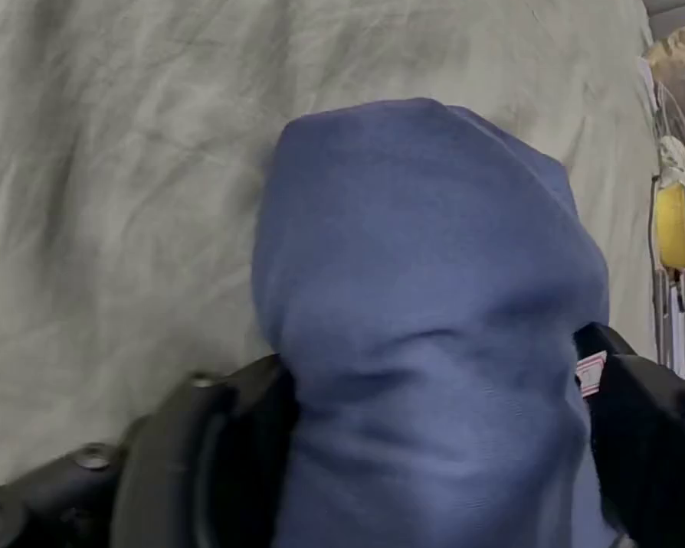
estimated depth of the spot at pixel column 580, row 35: 0.308m
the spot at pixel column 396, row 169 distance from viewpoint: 0.090m
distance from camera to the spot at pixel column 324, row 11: 0.106m
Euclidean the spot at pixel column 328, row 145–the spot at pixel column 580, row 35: 0.353m
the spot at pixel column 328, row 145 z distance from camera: 0.095m
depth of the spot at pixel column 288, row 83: 0.100m
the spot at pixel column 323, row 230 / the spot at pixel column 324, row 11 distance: 0.063m
